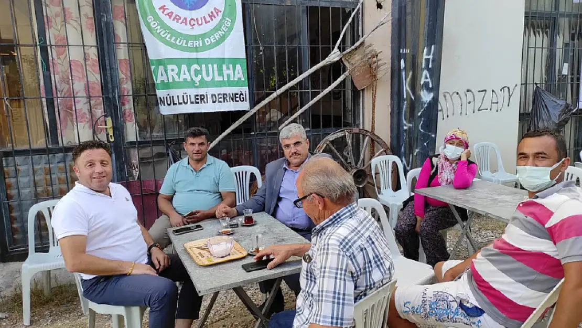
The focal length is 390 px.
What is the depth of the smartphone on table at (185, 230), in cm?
238.3
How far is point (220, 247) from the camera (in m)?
1.897
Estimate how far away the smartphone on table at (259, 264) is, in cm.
175.9
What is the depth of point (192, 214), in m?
2.793
